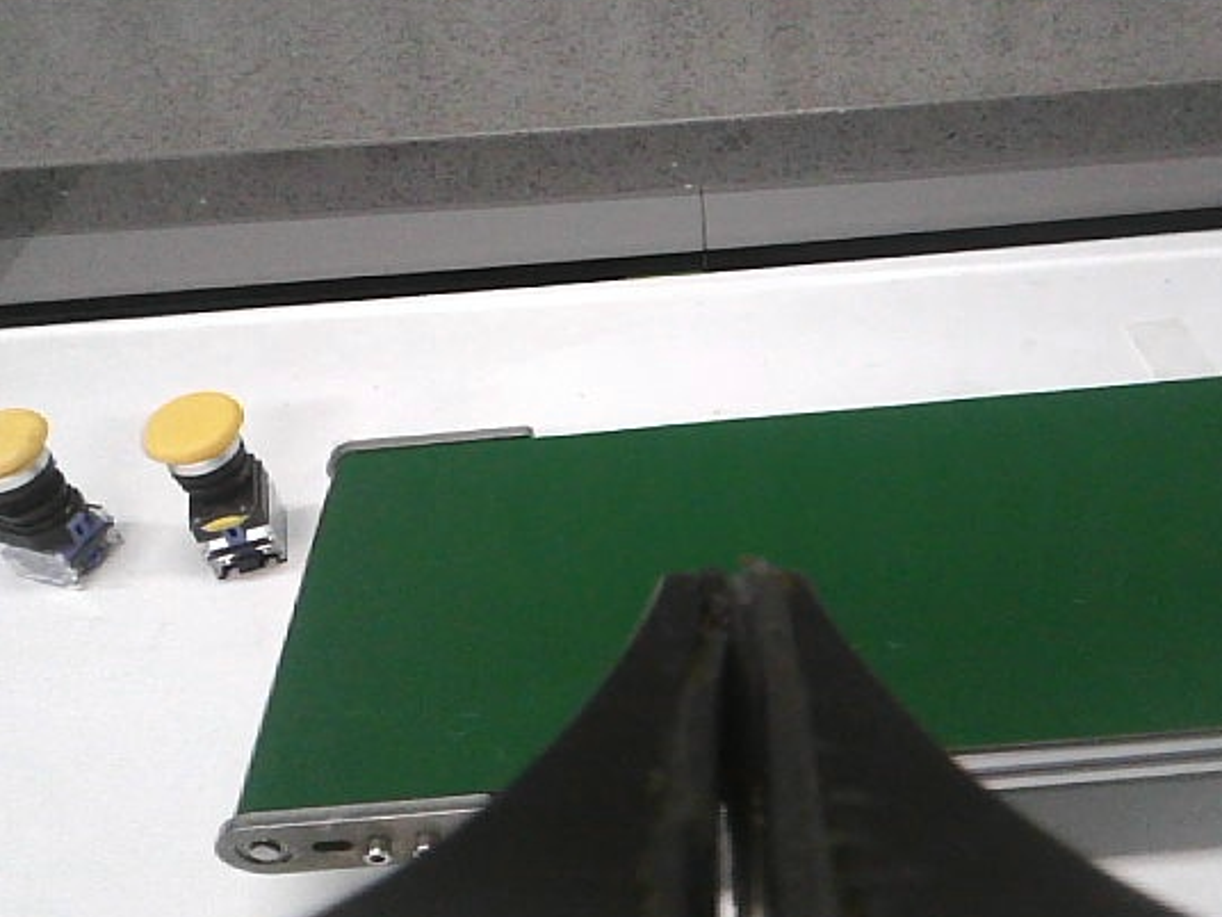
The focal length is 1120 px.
Estimate the yellow button at <192, 429>'s real width, not how big it looks in the image. Use centimetres.
Answer: 3.6 centimeters
Range to the yellow button at <192, 429> in centimetres?
Answer: 44.1 centimeters
